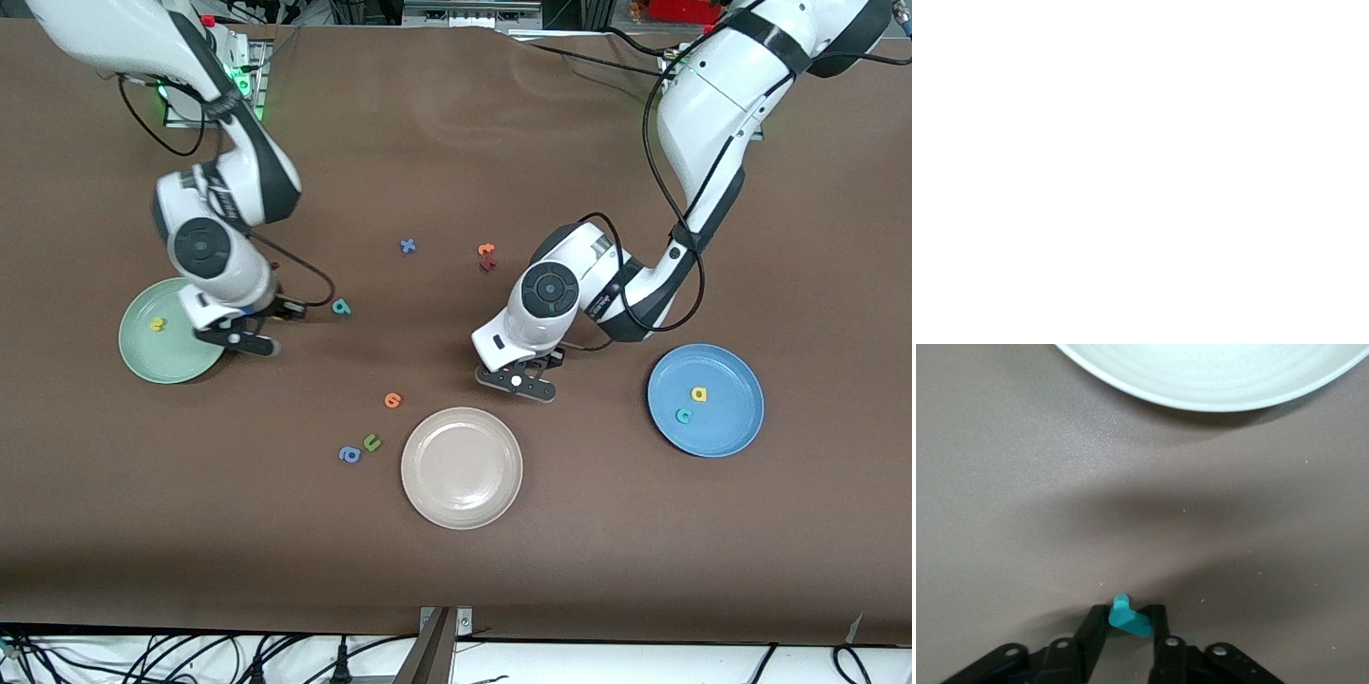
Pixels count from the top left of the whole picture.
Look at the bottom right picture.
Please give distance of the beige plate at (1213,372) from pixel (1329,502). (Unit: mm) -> Roughly 98 mm in a straight line.
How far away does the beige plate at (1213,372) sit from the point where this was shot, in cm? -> Around 13.3 cm.
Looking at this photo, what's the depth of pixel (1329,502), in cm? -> Depth: 15.6 cm.
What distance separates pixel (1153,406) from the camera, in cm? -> Roughly 14.4 cm.
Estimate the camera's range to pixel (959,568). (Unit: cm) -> 14.9 cm.
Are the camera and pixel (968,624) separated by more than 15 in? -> no
